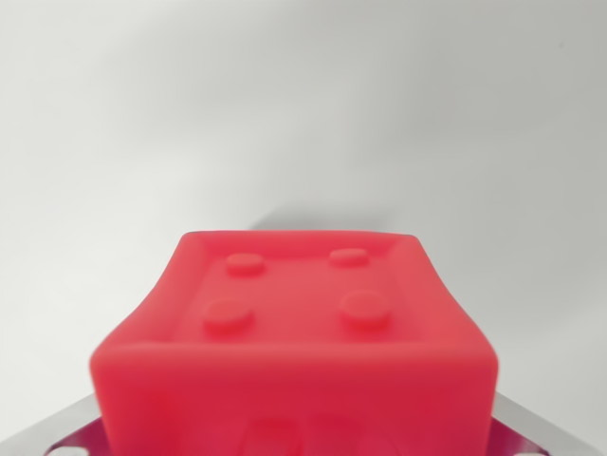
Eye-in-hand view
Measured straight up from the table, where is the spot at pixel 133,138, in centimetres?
0.0 centimetres
